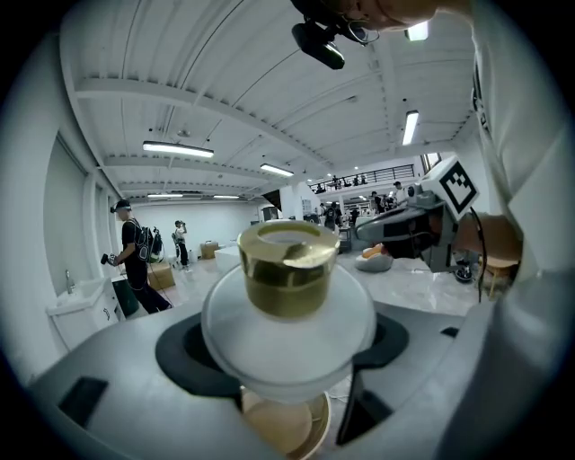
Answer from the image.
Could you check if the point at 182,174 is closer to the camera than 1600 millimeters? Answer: nope
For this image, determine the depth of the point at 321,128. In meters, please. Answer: 2.362
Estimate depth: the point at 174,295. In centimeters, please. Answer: 227.0
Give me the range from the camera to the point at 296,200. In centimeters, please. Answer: 552.1
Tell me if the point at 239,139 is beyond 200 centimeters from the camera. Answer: yep
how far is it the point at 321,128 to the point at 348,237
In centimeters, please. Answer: 346.5
